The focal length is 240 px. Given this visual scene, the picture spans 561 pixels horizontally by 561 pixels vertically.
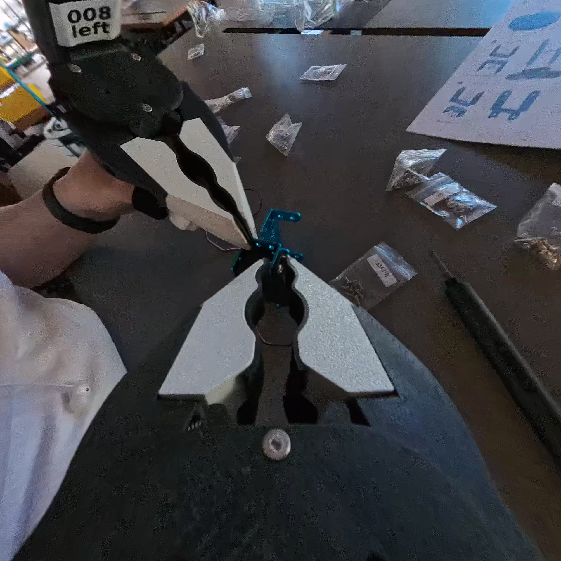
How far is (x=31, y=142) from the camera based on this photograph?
81.99 inches

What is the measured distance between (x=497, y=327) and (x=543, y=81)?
0.28 meters

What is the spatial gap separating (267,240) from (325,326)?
4.57 inches

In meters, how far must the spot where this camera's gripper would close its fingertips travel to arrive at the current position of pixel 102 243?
0.30

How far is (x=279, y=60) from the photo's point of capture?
42.6 centimetres

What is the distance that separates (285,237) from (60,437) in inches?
9.02

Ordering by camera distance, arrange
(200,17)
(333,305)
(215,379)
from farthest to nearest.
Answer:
(200,17) > (333,305) > (215,379)

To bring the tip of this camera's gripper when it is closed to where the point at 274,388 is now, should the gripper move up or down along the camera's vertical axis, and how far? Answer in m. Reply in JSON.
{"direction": "down", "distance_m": 0.097}

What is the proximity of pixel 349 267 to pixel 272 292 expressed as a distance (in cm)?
8.0

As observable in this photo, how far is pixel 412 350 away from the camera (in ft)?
0.56

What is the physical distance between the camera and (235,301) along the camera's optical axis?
9.7cm

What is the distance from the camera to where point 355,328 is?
8.4 cm

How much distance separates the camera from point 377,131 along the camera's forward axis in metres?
0.28

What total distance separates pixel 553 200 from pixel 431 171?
0.305ft

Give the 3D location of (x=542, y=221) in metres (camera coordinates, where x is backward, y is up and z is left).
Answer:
(-0.175, 0.044, -0.195)

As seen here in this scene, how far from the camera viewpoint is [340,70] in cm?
35.3

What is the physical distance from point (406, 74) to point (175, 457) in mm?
448

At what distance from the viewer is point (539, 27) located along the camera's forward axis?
0.28 metres

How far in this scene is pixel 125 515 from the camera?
0.135ft

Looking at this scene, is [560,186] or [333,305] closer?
[333,305]

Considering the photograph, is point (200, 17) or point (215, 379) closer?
point (215, 379)

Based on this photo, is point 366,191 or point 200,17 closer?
point 366,191

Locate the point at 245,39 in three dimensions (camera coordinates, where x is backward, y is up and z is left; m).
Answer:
(-0.514, 0.527, 0.077)

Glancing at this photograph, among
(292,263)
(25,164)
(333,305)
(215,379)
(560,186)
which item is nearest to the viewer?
(215,379)

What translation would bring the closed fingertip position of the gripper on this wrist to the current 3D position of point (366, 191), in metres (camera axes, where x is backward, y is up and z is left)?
(-0.092, 0.080, -0.091)

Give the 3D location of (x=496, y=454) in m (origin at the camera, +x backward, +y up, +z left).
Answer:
(-0.136, -0.100, -0.125)

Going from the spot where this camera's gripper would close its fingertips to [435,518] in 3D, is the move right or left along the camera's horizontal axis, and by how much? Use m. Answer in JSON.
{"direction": "right", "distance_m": 0.028}
